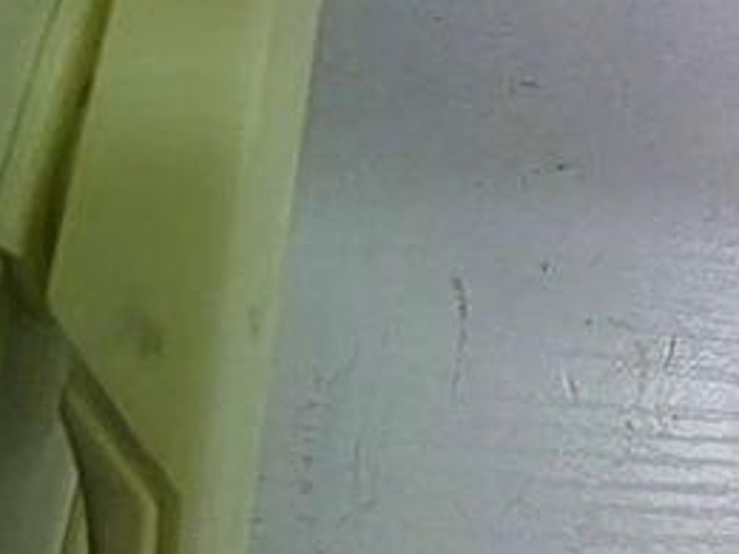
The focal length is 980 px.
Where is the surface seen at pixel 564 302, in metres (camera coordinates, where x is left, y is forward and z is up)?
(-0.029, 0.144, -0.004)

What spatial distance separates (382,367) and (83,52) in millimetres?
81

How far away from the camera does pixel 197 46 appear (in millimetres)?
77

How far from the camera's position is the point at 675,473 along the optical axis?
0.138 meters

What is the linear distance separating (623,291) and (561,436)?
0.076 ft

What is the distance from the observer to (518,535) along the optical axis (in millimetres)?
140

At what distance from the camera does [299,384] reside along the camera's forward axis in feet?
0.481

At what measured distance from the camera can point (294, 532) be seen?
143 mm

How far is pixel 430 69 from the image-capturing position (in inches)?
5.97

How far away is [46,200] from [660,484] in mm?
101

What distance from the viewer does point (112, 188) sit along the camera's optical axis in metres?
0.074

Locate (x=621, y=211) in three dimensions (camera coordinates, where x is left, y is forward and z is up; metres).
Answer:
(-0.038, 0.145, 0.010)

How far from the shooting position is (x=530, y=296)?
0.475 feet

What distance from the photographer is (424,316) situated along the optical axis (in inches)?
5.75

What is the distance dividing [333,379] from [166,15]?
0.261ft

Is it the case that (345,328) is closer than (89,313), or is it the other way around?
(89,313)

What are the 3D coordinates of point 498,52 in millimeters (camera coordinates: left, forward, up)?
(-21, 151, 35)

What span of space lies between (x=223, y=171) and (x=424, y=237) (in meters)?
0.074

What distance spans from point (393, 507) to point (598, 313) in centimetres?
4.1
